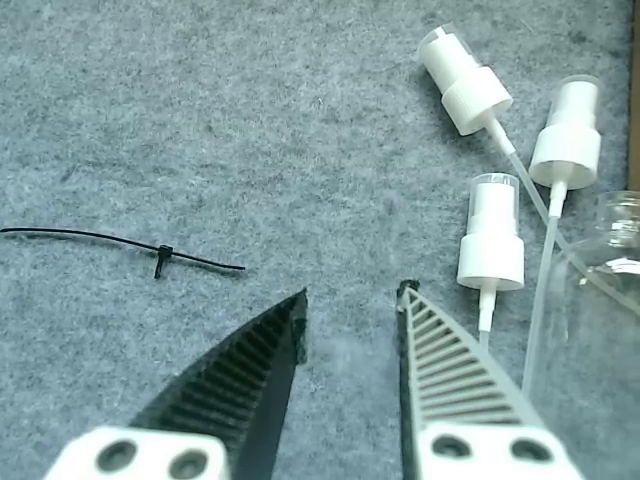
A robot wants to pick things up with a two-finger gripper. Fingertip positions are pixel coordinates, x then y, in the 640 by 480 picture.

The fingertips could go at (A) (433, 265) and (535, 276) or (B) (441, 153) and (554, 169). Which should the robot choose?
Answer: A

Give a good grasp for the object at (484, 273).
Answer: [[427, 241], [545, 261]]

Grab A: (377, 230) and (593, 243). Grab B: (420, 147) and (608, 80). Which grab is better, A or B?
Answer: B

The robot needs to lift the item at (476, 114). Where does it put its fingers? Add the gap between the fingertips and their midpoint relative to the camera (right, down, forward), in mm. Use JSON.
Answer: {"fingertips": [[443, 162], [566, 63]], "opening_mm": 68, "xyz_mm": [76, -52, 185]}

